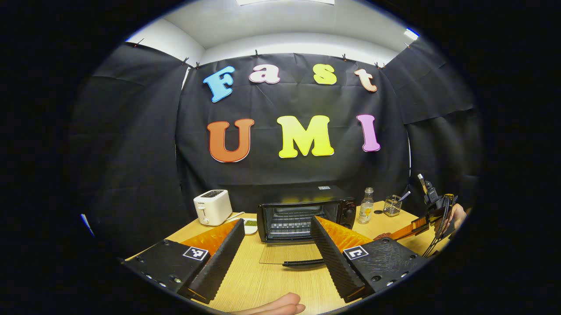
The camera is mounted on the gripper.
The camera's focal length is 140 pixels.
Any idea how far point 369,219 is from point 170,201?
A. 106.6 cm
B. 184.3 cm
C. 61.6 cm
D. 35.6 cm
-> A
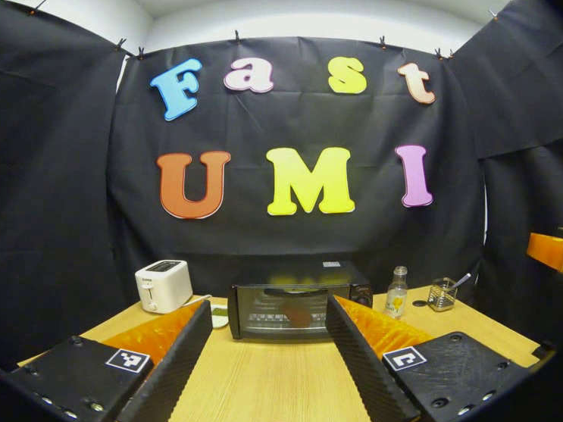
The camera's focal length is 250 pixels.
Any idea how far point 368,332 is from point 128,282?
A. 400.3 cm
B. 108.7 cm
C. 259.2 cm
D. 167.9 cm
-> B
